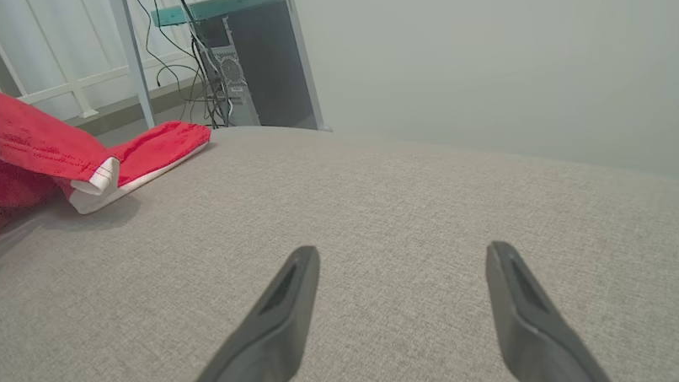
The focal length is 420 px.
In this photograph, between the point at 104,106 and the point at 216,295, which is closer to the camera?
the point at 216,295

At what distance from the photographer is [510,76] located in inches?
23.63

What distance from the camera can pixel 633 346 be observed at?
0.486 feet

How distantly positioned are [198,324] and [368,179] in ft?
0.564

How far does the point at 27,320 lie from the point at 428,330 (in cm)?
24.7

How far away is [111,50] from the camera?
235.9cm

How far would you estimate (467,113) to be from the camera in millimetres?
676

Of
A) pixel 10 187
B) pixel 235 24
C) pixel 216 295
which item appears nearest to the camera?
pixel 216 295

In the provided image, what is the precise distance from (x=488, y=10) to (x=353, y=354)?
55.7cm

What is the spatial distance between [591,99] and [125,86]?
2.437 metres

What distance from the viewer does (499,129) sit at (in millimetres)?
650

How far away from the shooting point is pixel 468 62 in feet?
2.090

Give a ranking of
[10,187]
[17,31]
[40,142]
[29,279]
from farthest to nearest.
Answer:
[17,31] → [10,187] → [40,142] → [29,279]

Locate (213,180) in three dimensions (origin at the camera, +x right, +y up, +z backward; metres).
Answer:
(-0.115, 0.009, -0.407)

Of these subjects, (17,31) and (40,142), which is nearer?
(40,142)

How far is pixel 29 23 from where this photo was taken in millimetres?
2087

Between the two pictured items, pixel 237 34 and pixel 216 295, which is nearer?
pixel 216 295

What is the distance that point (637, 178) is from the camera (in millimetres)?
273

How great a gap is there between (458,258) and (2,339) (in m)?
0.273

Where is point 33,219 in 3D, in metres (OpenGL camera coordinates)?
(-0.281, -0.028, -0.419)

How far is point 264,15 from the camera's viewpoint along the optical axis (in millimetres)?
1622

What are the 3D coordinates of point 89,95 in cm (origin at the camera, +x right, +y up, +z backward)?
(-125.3, 47.6, -231.5)

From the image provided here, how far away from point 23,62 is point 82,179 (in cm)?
221.0
